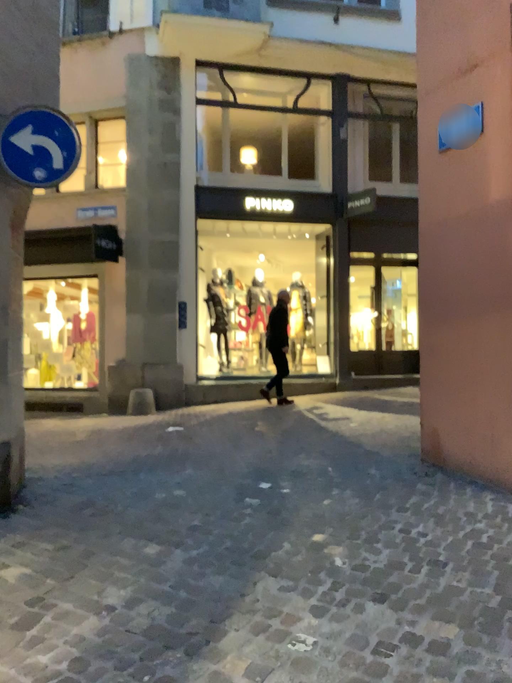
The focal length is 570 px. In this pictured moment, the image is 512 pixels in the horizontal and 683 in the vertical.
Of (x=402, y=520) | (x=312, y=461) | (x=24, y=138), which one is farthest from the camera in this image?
(x=312, y=461)

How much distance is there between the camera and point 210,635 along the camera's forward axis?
225 cm

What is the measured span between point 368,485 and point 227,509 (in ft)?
3.48

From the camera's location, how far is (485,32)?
384 cm

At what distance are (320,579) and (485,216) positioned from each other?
2.52m

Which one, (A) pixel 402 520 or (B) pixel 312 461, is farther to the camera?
(B) pixel 312 461

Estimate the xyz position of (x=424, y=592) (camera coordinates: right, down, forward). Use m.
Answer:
(0.73, 1.12, 2.47)

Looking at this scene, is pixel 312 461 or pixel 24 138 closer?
pixel 24 138

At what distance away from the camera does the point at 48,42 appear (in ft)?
14.1

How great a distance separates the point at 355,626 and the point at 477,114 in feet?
10.9

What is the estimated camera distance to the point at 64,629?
2.39 meters

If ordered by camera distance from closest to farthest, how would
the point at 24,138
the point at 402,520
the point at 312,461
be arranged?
the point at 402,520 → the point at 24,138 → the point at 312,461

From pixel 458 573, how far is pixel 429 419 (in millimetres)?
1890

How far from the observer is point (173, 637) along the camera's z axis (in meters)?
2.25

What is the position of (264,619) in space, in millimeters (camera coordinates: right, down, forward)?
(37, 1166, 2336)

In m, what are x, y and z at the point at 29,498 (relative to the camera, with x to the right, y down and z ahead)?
(-1.53, 1.12, 3.86)

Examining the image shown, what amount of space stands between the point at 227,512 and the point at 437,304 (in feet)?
7.14

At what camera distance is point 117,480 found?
13.9 feet

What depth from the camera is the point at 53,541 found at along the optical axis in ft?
10.5

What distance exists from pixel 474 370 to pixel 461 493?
82 cm

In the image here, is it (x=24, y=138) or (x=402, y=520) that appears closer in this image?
(x=402, y=520)

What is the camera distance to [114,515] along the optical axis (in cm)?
355

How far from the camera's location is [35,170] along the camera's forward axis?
381cm
